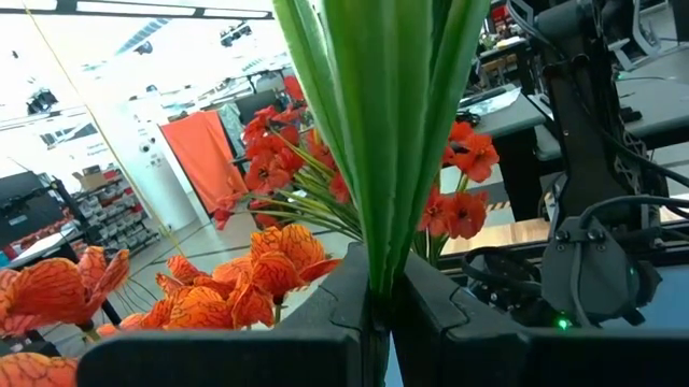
the spot at pixel 655,246 distance from viewpoint: 44.3 cm.
the spot at pixel 433,282 to the spot at pixel 22,219 straight line: 318.4 cm.
depth to the spot at pixel 458,290: 7.3 cm.
